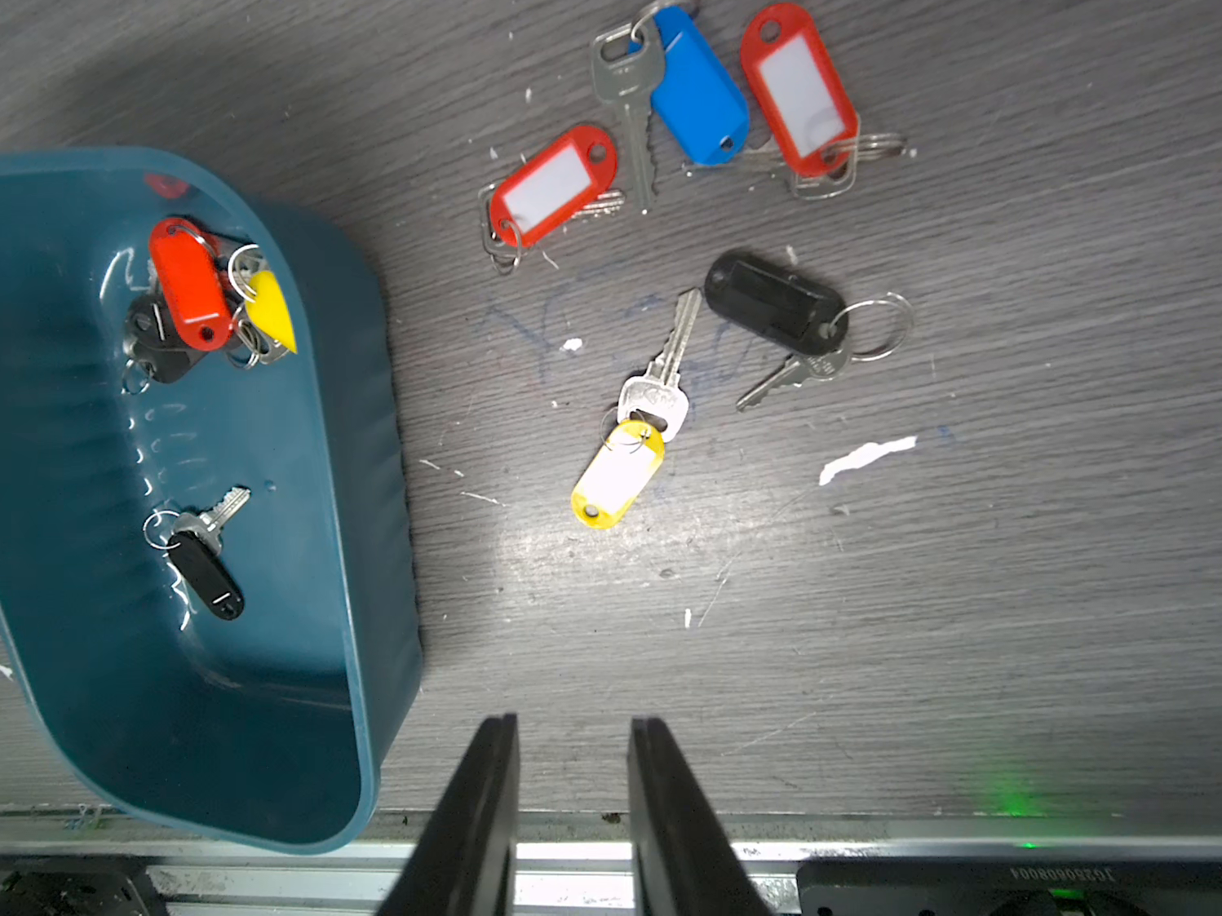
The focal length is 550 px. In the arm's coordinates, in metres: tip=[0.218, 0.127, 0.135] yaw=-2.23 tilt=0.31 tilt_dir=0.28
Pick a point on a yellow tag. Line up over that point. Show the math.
Yellow tag: pixel (630, 455)
Spot straight below the gripper: (674, 475)
Gap right in the image ≈ -0.017 m
Gap up in the image ≈ 0.009 m
Image right, in the arm's axes = (cos(yaw), sin(yaw)) = (cos(-2.23), sin(-2.23)) = (-0.612, -0.790)
Image up, in the arm's axes = (-sin(yaw), cos(yaw)) = (0.790, -0.612)
Move = gap right * image right + gap up * image up = -0.017 * (-0.612, -0.790) + 0.009 * (0.790, -0.612) = (0.018, 0.008) m
Goal = tip + move = (0.218, 0.127) + (0.018, 0.008) = (0.236, 0.135) m
Length of the move = sqrt(0.018^2 + 0.008^2) = 0.01970 m
Lined up already (within 0.02 m)? 0.01970 < 0.02, so yes
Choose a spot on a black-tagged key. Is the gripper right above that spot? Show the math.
Black-tagged key: pixel (761, 295)
Spot straight below the gripper: (674, 475)
Gap right in the image ≈ 0.027 m
Gap up in the image ≈ 0.065 m
Image right, in the arm's axes = (cos(yaw), sin(yaw)) = (cos(-2.23), sin(-2.23)) = (-0.612, -0.790)
Image up, in the arm's axes = (-sin(yaw), cos(yaw)) = (0.790, -0.612)
Move = gap right * image right + gap up * image up = 0.027 * (-0.612, -0.790) + 0.065 * (0.790, -0.612) = (0.035, -0.061) m
Goal = tip + move = (0.218, 0.127) + (0.035, -0.061) = (0.253, 0.066) m
Length of the move = sqrt(0.035^2 + (-0.061)^2) = 0.070 m
Lined up (within 0.02 m)? 0.070 >= 0.02, so no
